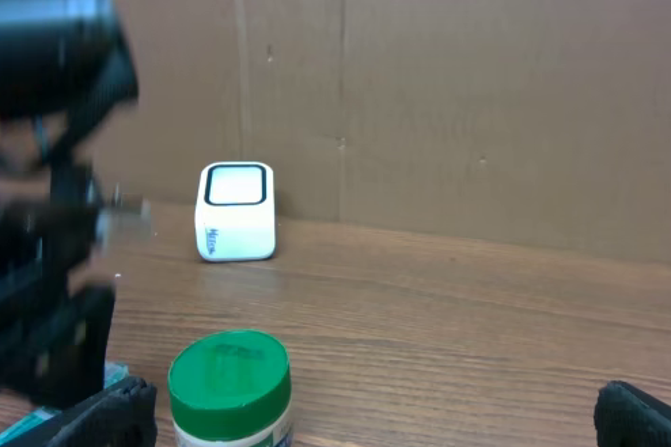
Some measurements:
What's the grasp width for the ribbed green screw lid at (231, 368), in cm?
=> 6.1 cm.
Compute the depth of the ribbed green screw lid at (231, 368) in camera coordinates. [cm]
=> 24.7 cm.
